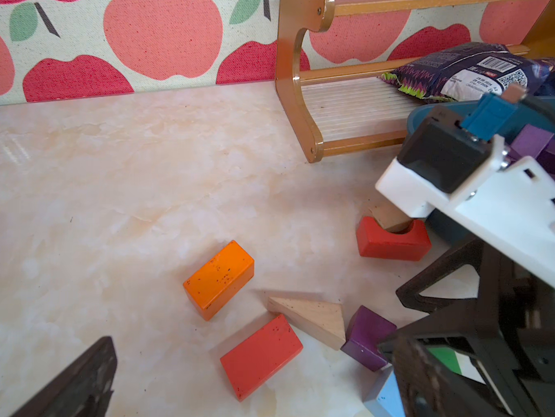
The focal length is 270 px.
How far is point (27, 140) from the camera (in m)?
0.395
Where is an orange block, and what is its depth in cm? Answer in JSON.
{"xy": [224, 274], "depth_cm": 23.7}
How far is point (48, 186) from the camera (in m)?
0.341
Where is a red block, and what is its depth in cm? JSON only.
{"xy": [379, 243], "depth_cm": 25.7}
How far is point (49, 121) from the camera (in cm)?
42.2
